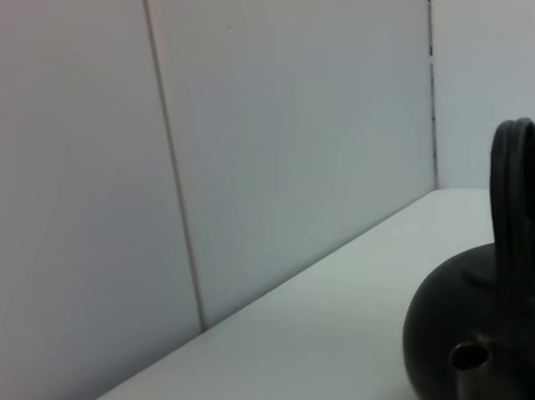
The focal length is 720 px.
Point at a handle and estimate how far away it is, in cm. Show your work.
Location: (532, 231)
Edges: (519, 119), (531, 298)
Apparent size = sqrt((531 - 519)^2 + (298 - 119)^2) = 179 px
True size ≈ 8.2 cm
Depth = focal length * true size / apparent size = 720 * 8.2 / 179 = 33.0 cm
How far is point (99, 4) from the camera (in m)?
0.427
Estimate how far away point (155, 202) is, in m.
0.484
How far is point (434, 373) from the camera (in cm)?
34.3
